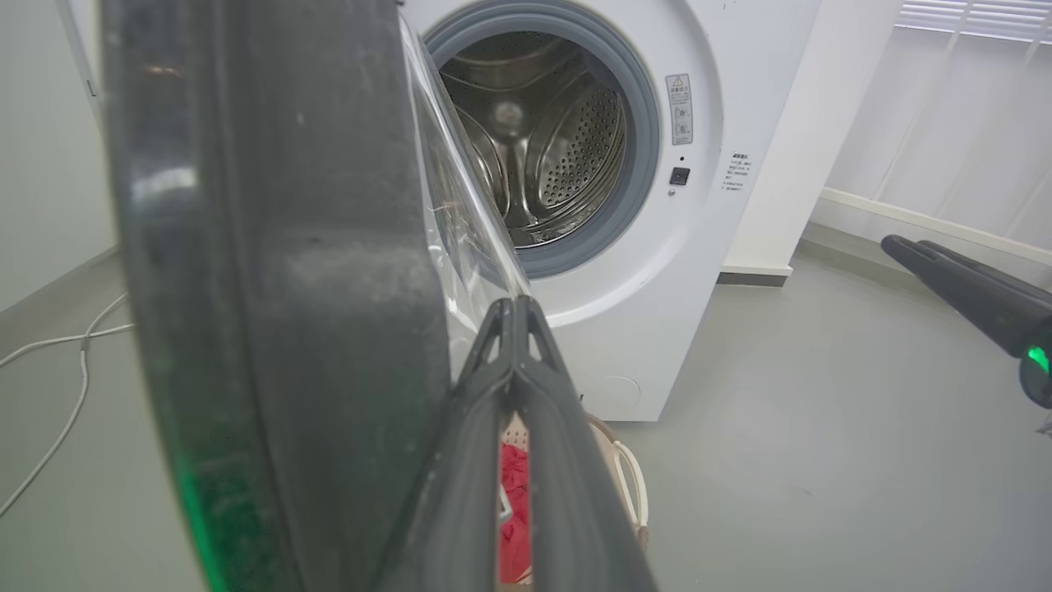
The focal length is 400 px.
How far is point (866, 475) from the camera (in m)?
0.733
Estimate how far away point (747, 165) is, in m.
0.509
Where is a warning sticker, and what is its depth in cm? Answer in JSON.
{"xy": [677, 83], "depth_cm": 47.1}
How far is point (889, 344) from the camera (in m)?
1.110
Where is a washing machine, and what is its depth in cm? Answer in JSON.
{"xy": [619, 93], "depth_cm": 48.7}
